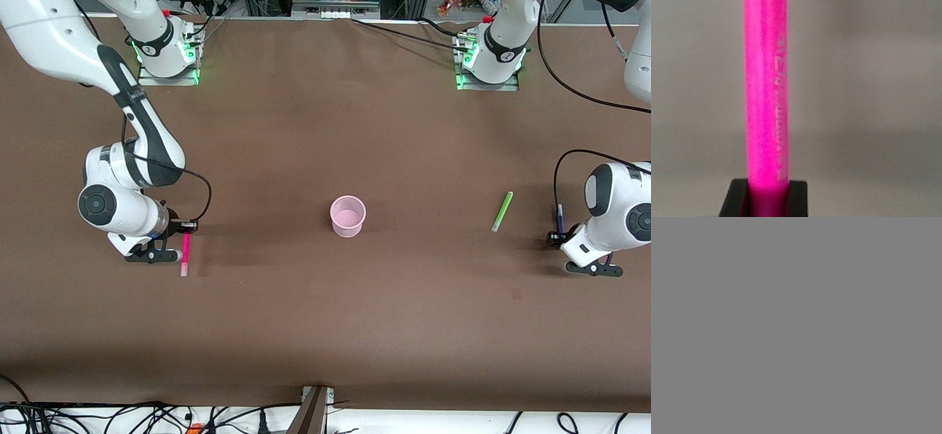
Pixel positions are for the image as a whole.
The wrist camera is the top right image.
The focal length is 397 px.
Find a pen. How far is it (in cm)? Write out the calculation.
Location: (764, 70)
Opposite edges: (744, 51), (787, 51)
Apparent size = 787 - 744 = 43 px
Actual size ~ 1.5 cm
Distance = focal length * actual size / apparent size = 397 * 1.5 / 43 = 13.8 cm
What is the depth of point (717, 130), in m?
0.216
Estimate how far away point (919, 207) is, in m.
0.221
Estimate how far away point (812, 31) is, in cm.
19.6
